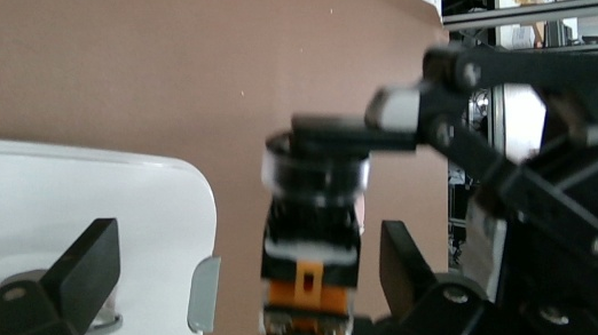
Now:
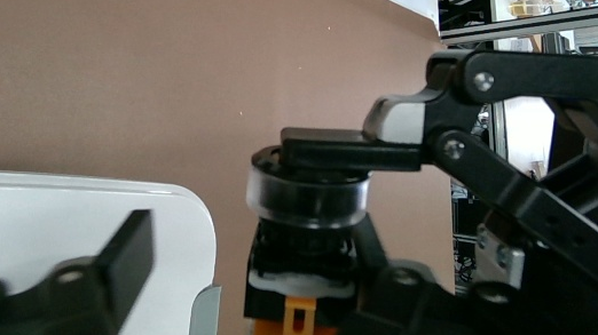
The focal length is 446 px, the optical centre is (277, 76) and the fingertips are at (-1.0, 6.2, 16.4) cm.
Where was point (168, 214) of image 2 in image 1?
[172, 188]
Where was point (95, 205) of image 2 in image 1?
[101, 176]
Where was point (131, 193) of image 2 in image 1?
[135, 166]
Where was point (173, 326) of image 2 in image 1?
[174, 293]
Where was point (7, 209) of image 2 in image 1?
[15, 177]
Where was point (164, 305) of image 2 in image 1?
[165, 275]
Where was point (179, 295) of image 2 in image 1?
[179, 266]
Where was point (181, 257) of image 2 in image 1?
[182, 229]
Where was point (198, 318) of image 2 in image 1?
[198, 287]
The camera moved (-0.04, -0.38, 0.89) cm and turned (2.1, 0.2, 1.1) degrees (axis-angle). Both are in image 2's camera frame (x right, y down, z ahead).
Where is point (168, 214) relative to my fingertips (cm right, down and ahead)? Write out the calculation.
Same point in image 1: (172, 188)
Lens distortion: small
Corrected for the turn = (172, 188) rotated by (-2.1, -0.2, -1.1) degrees = (172, 208)
Shift in y = 208 - 214 = -6 px, too small to triangulate
Depth ≈ 37.0 cm
Right of the camera = (x - centre x) * depth / focal length = (168 - 277) * 37.0 / 446 = -9.0 cm
Down from the camera = (y - centre y) * depth / focal length = (214 - 76) * 37.0 / 446 = 11.4 cm
From the fingertips = (right, down, depth) - fingertips = (-9.0, 11.4, 37.0) - (-1.0, 6.2, 16.4) = (-8.0, 5.2, 20.6) cm
Is that point where the fingertips would close? no
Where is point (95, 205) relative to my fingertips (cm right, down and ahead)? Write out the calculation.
Same point in image 1: (101, 176)
Lens distortion: small
Corrected for the turn = (101, 176) rotated by (-2.1, -0.2, -1.1) degrees = (100, 197)
Shift in y = 197 - 205 = -8 px, too small to triangulate
Depth ≈ 32.4 cm
Right of the camera = (x - centre x) * depth / focal length = (95 - 277) * 32.4 / 446 = -13.2 cm
Down from the camera = (y - centre y) * depth / focal length = (205 - 76) * 32.4 / 446 = 9.4 cm
From the fingertips = (right, down, depth) - fingertips = (-13.2, 9.4, 32.4) - (-1.0, 6.2, 16.4) = (-12.2, 3.2, 16.0) cm
Is that point where the fingertips would close? no
